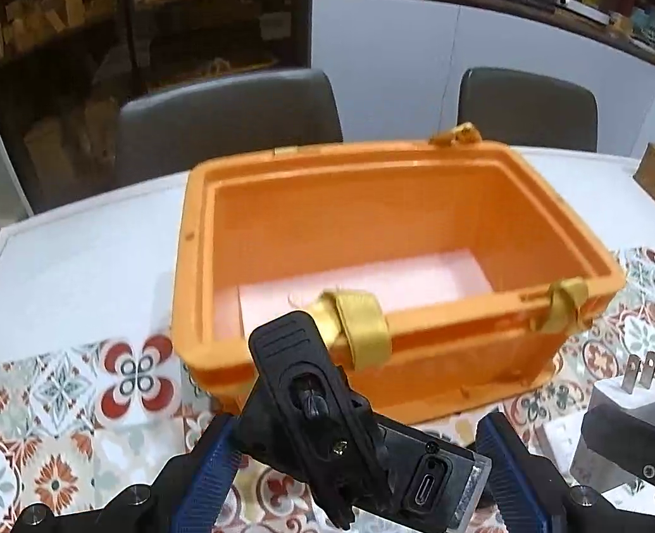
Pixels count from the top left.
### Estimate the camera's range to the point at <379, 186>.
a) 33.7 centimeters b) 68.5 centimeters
a

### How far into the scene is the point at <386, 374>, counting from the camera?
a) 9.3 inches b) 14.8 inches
a

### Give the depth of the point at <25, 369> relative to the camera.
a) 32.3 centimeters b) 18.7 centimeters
a

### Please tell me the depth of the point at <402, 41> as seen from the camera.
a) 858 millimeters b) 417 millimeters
a

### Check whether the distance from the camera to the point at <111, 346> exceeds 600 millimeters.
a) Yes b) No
b

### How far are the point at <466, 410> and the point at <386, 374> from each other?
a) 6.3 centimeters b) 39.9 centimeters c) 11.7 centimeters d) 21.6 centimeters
c

